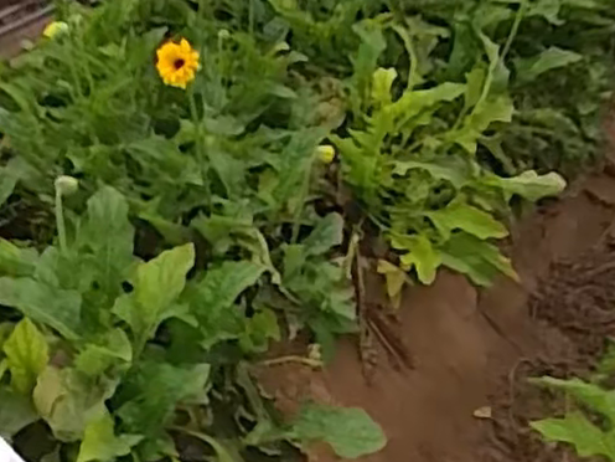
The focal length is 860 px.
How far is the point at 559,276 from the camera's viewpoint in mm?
2033

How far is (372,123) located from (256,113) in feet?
0.741

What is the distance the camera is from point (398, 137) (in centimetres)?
164.2

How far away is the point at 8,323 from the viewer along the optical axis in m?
1.047

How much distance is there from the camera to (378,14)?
6.243ft

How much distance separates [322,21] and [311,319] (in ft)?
2.547

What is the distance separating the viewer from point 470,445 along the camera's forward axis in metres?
1.635

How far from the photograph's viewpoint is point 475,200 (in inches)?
59.35

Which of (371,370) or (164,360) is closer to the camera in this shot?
(164,360)

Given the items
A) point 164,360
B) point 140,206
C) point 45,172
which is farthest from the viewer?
point 45,172

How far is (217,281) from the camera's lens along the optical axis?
3.514ft

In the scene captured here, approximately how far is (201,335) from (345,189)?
568 mm

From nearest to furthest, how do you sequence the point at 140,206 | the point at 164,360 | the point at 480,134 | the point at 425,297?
the point at 164,360 → the point at 140,206 → the point at 480,134 → the point at 425,297

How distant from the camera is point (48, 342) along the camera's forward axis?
3.363ft

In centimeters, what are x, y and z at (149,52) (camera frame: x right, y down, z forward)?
(-29.9, -33.7, 161.4)

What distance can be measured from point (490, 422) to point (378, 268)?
373 mm

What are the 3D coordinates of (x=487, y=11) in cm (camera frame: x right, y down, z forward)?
(40.4, -49.1, 194.3)

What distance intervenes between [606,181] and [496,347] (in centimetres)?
80.6

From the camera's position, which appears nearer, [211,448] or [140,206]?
[211,448]

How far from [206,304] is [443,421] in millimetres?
745

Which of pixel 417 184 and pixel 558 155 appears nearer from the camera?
pixel 417 184

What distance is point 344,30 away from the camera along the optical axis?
189.2 cm

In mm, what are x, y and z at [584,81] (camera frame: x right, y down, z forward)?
(618, -334, 1943)
